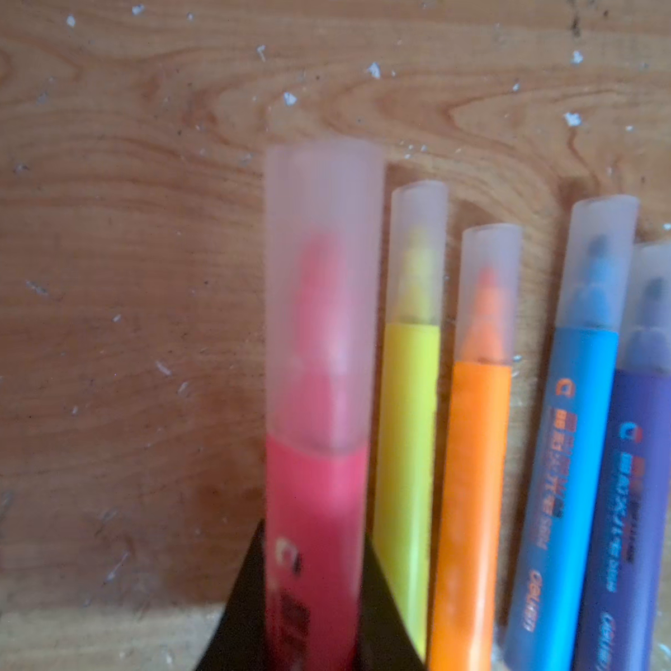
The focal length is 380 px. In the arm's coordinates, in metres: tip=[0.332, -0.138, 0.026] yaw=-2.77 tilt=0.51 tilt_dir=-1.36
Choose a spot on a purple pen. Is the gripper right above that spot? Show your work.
Purple pen: at (615, 630)
Spot straight below the gripper: (299, 540)
Error right in the picture ~ 0.089 m
Error up in the picture ~ -0.030 m
Picture right, in the arm's axes = (cos(yaw), sin(yaw)) = (cos(-2.77), sin(-2.77)) = (-0.932, -0.363)
Picture up, in the arm's axes = (-sin(yaw), cos(yaw)) = (0.363, -0.932)
Move = error right * picture right + error up * picture up = 0.089 * (-0.932, -0.363) + (-0.030) * (0.363, -0.932) = (-0.094, -0.004) m
New position = tip + move = (0.332, -0.138) + (-0.094, -0.004) = (0.238, -0.142) m
Distance to move = sqrt((-0.094)**2 + (-0.004)**2) = 0.094 m
Lined up (within 0.02 m)? 0.094 >= 0.02, so no
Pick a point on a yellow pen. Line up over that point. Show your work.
Yellow pen: at (417, 201)
Spot straight below the gripper: (299, 540)
Error right in the picture ~ 0.033 m
Error up in the picture ~ 0.082 m
Picture right, in the arm's axes = (cos(yaw), sin(yaw)) = (cos(-2.77), sin(-2.77)) = (-0.932, -0.363)
Picture up, in the arm's axes = (-sin(yaw), cos(yaw)) = (0.363, -0.932)
Move = error right * picture right + error up * picture up = 0.033 * (-0.932, -0.363) + 0.082 * (0.363, -0.932) = (-0.001, -0.088) m
New position = tip + move = (0.332, -0.138) + (-0.001, -0.088) = (0.331, -0.226) m
Distance to move = sqrt((-0.001)**2 + (-0.088)**2) = 0.088 m
Lined up to begin with (within 0.02 m)? 0.088 >= 0.02, so no
